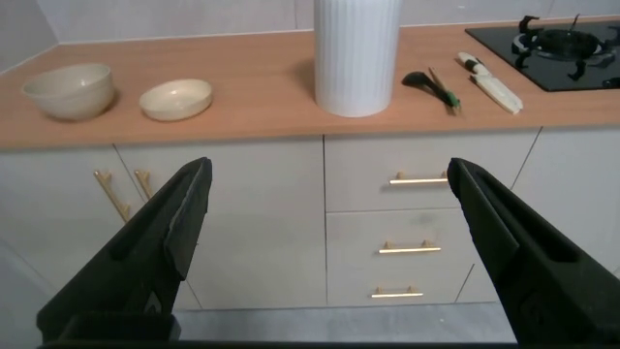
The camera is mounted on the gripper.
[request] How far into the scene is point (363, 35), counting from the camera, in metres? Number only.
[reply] 0.455
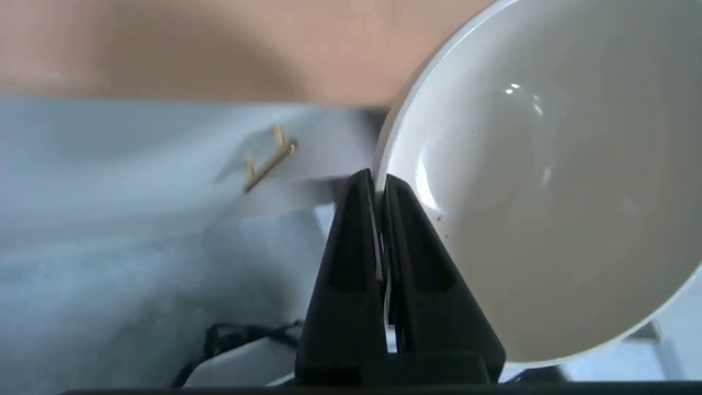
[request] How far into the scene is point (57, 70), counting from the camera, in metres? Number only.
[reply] 0.160
